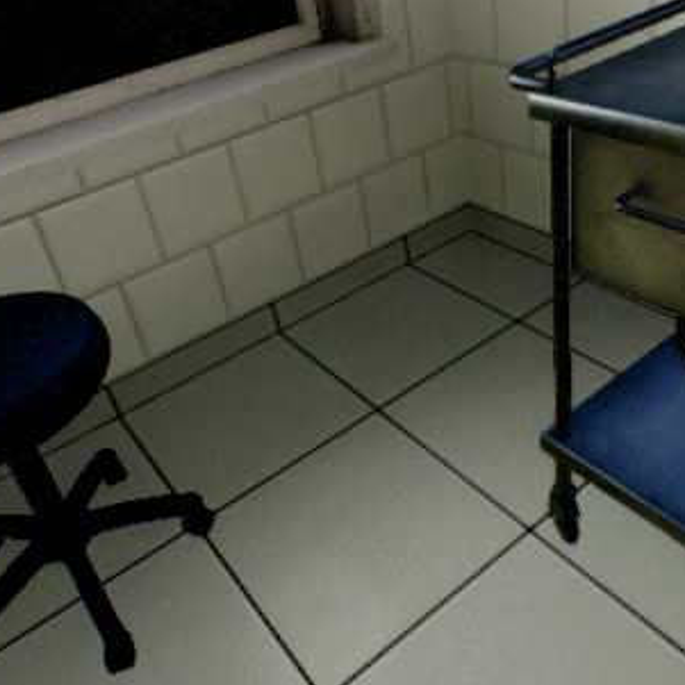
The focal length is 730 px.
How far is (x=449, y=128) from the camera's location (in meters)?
2.25

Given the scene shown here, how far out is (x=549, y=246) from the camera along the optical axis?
7.18 feet

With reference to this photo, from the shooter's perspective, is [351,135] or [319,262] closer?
[351,135]

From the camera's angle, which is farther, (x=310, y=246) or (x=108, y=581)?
(x=310, y=246)

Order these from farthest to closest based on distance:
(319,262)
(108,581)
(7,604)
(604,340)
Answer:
(319,262) → (604,340) → (108,581) → (7,604)

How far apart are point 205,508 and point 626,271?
1.03 metres

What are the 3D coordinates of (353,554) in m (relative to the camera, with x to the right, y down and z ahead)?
(0.03, 0.41, 1.52)

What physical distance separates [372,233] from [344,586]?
1135 millimetres

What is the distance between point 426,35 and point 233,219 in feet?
2.60

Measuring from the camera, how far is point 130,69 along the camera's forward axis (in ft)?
5.74

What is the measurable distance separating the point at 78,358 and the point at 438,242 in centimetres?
146

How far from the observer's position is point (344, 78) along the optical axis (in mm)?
1955

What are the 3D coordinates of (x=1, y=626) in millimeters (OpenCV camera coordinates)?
(-667, 547, 1530)

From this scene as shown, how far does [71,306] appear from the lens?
1.35 m

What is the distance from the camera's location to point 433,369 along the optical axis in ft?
6.32

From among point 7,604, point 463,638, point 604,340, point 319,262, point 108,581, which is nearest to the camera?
point 463,638

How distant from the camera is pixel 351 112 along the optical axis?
2.02 meters

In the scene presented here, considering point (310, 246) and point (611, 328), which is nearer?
point (611, 328)

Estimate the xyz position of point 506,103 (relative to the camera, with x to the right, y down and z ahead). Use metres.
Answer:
(0.49, -0.71, 2.07)

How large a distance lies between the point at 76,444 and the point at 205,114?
0.90 m

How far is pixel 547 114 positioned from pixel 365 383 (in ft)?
3.60

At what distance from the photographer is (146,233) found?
5.99 feet

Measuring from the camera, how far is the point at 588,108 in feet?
2.86
